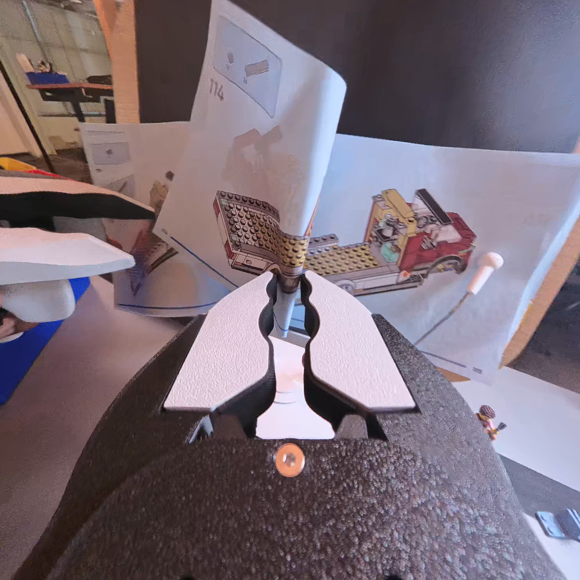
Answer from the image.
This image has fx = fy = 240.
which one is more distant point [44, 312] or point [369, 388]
point [44, 312]

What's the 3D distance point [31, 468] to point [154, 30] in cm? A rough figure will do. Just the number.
41

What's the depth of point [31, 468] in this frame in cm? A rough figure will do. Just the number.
24

